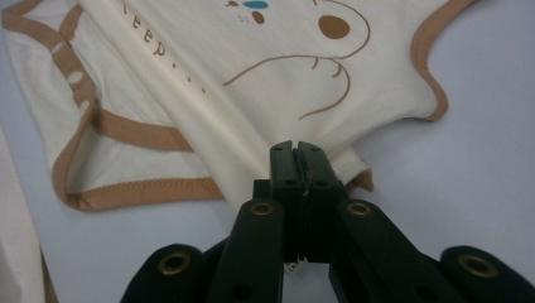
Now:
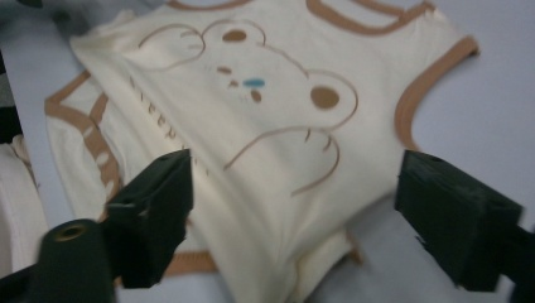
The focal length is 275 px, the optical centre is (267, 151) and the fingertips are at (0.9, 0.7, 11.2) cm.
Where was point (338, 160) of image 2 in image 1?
[349, 88]
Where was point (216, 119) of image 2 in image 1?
[213, 37]
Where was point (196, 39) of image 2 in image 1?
out of view
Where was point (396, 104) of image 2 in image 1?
[413, 35]
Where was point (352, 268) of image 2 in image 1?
[360, 195]
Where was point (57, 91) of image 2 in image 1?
[18, 2]
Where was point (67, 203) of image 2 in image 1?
[33, 123]
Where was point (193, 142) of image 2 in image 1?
[186, 59]
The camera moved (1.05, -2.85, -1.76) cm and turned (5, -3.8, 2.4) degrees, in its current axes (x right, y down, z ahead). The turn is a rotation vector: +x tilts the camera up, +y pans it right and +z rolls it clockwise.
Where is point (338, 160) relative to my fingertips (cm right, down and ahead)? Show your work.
In image 1: (349, 88)
Lens distortion: small
With the camera's turn undone = (349, 88) rotated by (-5, 3.8, -2.4) degrees = (365, 108)
Disparity in y = 108 - 160 = -52 px
Pixels from centre = 108 - 151 = -43 px
Depth = (focal length * move down - pixels from centre * move ahead) / disparity = (275 * (-2.85) - (-43) * (-1.76)) / (-52) = (-783.75 - 75.68) / (-52) = -859.43 / (-52) = 16.5 cm
Right of the camera = (x - centre x) * depth / focal length = (338 - 267) * 16.5 / 275 = 4.3 cm
Down from the camera = (y - centre y) * depth / focal length = (160 - 151) * 16.5 / 275 = 0.5 cm
Offset = (right, down, depth) - fingertips = (4.3, 0.5, 16.5) - (0.9, 0.7, 11.2) = (3.4, -0.2, 5.3) cm
Between the fingers? no
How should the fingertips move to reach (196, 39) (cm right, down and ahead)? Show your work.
In image 1: out of view, so can't triangulate
Depth by eye ≈ 25.2 cm
Right of the camera = (x - centre x) * depth / focal length = (196 - 267) * 25.2 / 275 = -6.5 cm
Down from the camera = (y - centre y) * depth / focal length = (39 - 151) * 25.2 / 275 = -10.3 cm
Offset = (right, down, depth) - fingertips = (-6.5, -10.3, 25.2) - (0.9, 0.7, 11.2) = (-7.4, -11.0, 14.0) cm
Between the fingers? no
